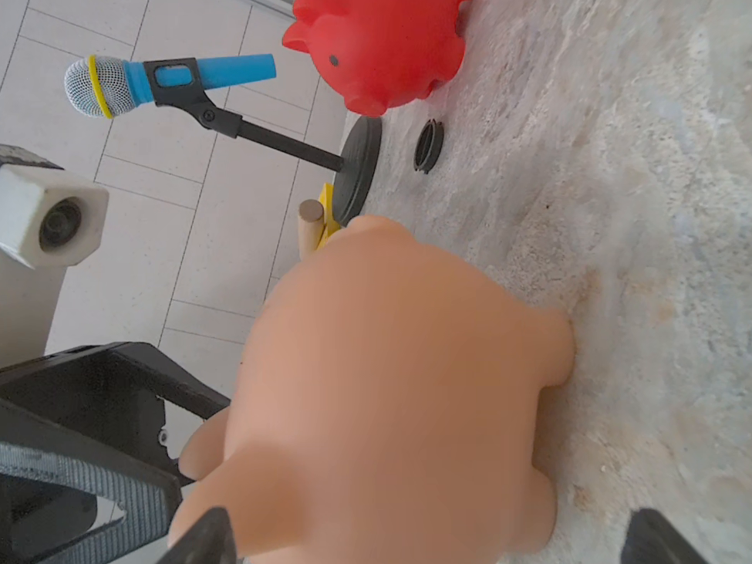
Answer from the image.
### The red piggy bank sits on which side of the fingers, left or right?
Left.

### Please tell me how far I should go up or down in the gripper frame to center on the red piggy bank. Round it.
Up: 6 cm.

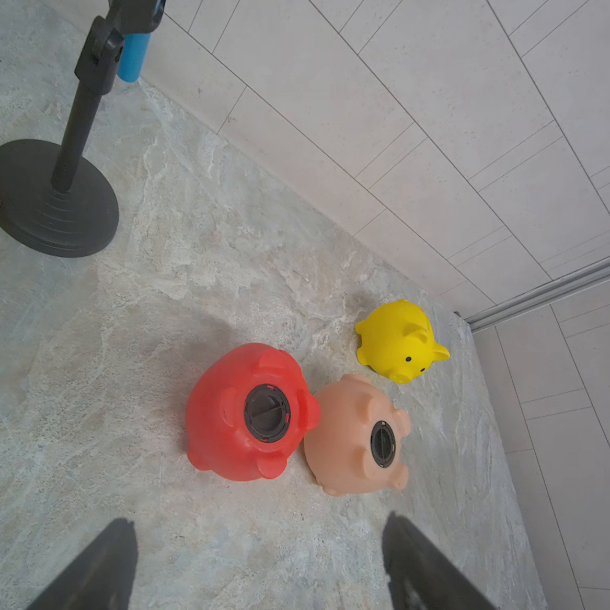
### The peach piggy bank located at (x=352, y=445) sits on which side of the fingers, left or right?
Right.

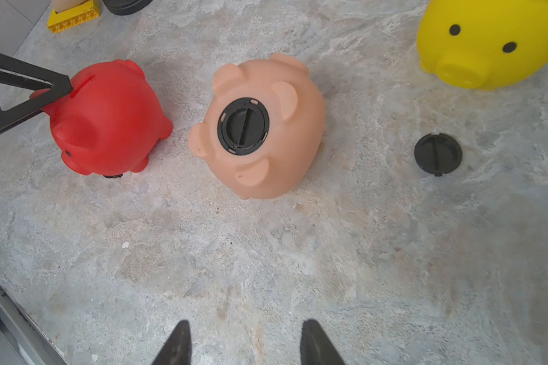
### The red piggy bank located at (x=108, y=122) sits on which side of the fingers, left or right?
Left.

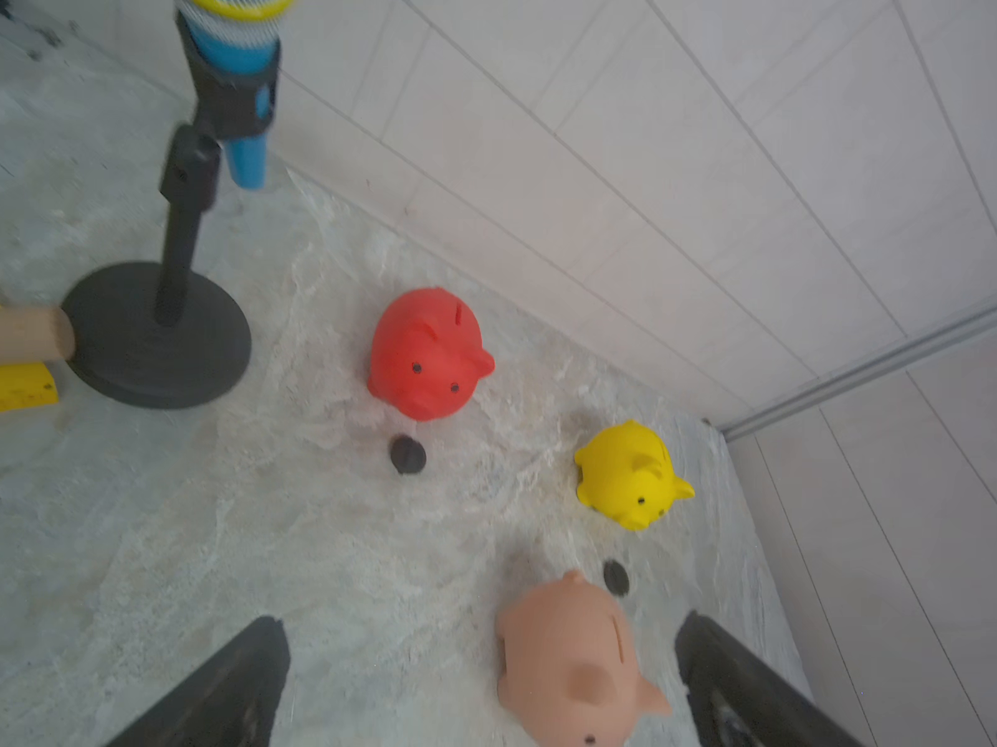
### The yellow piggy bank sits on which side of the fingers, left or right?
Right.

